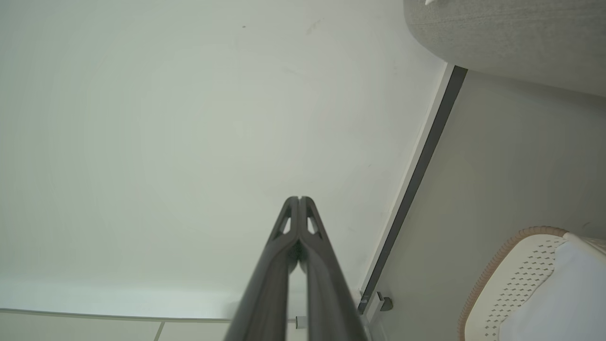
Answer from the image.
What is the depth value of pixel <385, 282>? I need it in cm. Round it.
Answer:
102 cm, roughly.
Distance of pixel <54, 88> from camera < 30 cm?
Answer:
nope
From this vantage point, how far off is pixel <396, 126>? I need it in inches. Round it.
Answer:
About 27 in.
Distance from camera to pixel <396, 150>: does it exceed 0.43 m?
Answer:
yep
